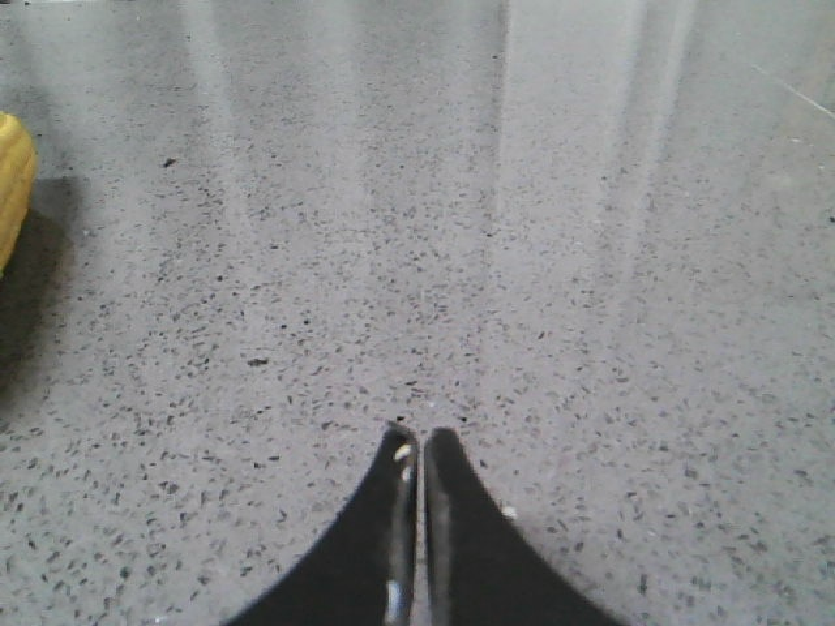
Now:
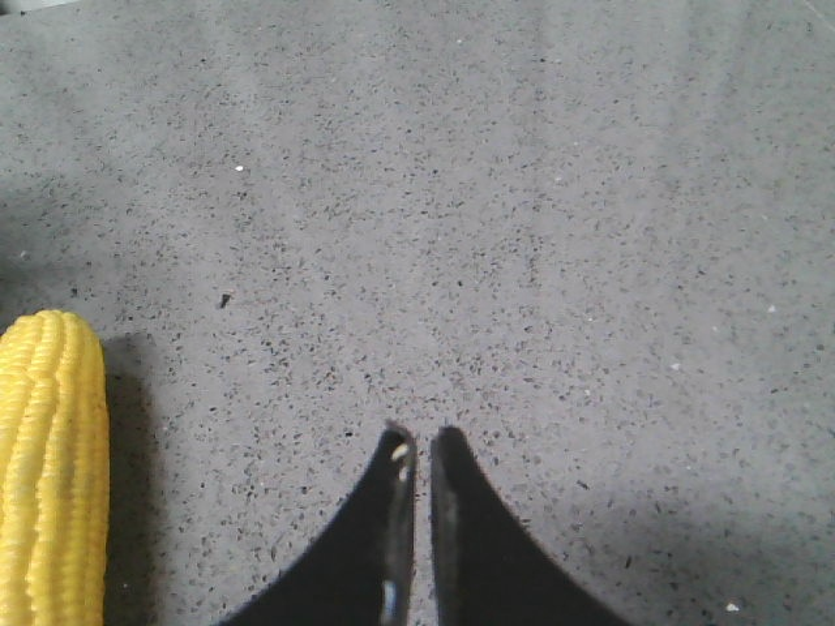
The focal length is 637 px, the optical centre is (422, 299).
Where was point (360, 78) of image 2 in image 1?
[331, 56]
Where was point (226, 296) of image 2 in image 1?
[171, 160]
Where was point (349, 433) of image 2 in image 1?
[275, 247]
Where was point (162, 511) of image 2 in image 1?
[64, 286]
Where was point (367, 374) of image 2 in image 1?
[302, 213]
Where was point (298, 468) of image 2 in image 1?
[217, 266]
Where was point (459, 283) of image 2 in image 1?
[403, 167]
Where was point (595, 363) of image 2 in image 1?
[525, 217]
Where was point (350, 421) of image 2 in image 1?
[278, 240]
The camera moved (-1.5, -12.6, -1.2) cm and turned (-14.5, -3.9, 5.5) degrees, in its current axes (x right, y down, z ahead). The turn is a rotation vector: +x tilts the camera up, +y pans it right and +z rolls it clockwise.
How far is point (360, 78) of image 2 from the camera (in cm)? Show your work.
In image 1: (331, 56)
Lens distortion: small
With the camera's turn undone = (331, 56) rotated by (14.5, 3.9, -5.5) degrees = (331, -140)
Parallax in y = -140 - 78 = -218 px
Pixels from centre = -140 - 299 = -439 px
Depth = (focal length * move down - pixels from centre * move ahead) / parallax = (637 * (-12.6) - (-439) * (-1.2)) / (-218) = (-8026.2 - 526.8) / (-218) = -8553 / (-218) = 39.2 cm
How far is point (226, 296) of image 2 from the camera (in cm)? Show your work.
In image 1: (171, 160)
Lens distortion: small
With the camera's turn undone = (171, 160) rotated by (14.5, 3.9, -5.5) degrees = (180, 9)
Parallax in y = 9 - 296 = -287 px
Pixels from centre = 9 - 299 = -290 px
Depth = (focal length * move down - pixels from centre * move ahead) / parallax = (637 * (-12.6) - (-290) * (-1.2)) / (-287) = (-8026.2 - 348) / (-287) = -8374.2 / (-287) = 29.2 cm
